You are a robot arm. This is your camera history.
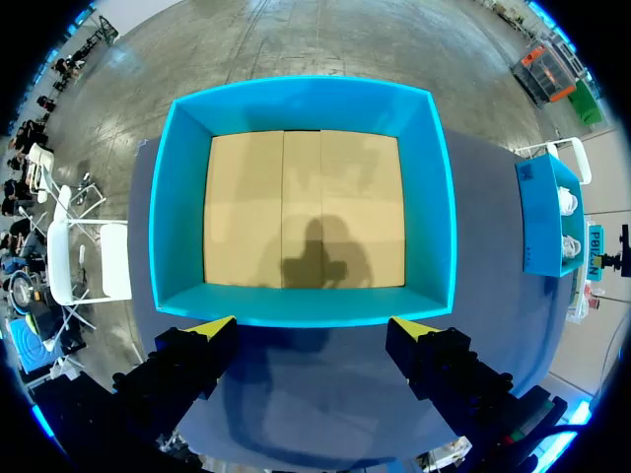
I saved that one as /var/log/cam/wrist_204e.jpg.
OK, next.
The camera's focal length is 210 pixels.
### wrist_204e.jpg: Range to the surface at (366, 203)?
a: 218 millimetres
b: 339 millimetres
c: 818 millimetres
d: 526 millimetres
b: 339 millimetres

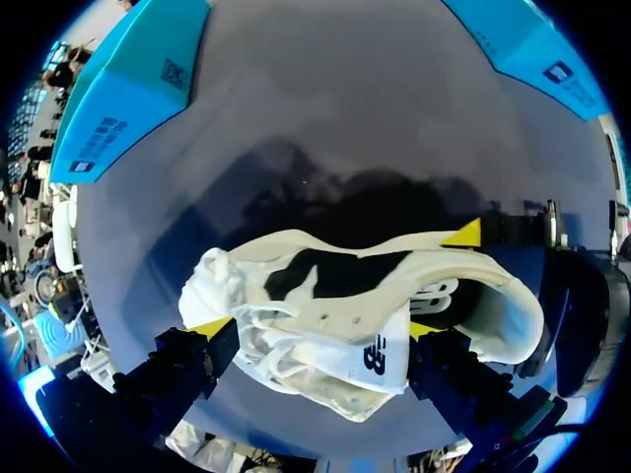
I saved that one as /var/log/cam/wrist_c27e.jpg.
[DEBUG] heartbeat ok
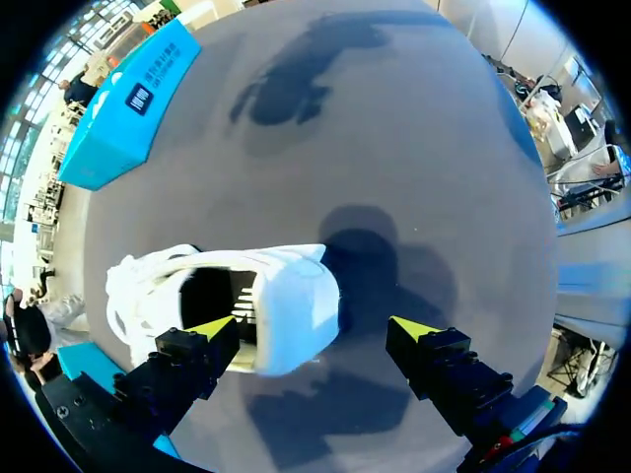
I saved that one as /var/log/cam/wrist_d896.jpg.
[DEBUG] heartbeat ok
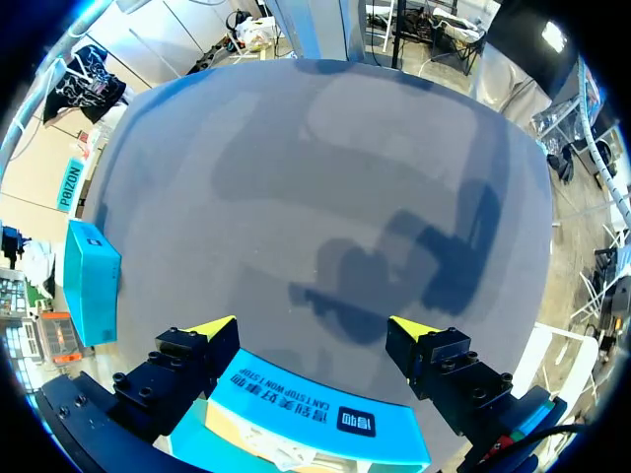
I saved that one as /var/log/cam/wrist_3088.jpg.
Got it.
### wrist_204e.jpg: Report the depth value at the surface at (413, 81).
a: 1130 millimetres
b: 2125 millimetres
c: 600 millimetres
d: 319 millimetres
a: 1130 millimetres

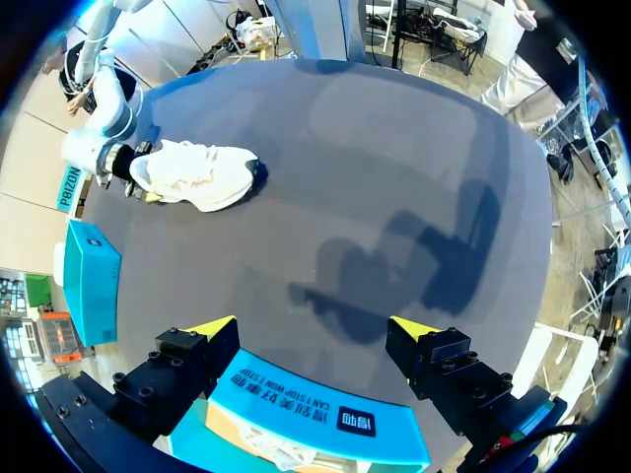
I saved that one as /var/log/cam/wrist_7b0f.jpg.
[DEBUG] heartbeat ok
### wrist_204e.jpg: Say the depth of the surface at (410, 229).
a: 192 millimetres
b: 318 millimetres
b: 318 millimetres

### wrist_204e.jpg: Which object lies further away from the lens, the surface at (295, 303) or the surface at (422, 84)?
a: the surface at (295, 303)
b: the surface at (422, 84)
b: the surface at (422, 84)

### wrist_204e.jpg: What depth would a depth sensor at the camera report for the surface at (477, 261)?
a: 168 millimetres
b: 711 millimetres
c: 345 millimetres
c: 345 millimetres

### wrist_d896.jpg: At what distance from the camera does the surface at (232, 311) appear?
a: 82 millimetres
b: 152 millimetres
b: 152 millimetres

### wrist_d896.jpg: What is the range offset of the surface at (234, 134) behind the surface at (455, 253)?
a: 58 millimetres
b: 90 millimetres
a: 58 millimetres

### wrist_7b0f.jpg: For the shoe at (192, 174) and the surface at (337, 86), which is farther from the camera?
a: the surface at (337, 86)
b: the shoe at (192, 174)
a: the surface at (337, 86)

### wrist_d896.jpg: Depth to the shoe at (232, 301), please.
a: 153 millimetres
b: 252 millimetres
a: 153 millimetres

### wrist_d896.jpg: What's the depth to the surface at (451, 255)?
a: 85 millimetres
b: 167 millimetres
b: 167 millimetres

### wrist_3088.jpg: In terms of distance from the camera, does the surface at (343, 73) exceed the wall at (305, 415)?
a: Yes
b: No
a: Yes

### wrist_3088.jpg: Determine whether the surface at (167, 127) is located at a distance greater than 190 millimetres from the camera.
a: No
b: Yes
b: Yes

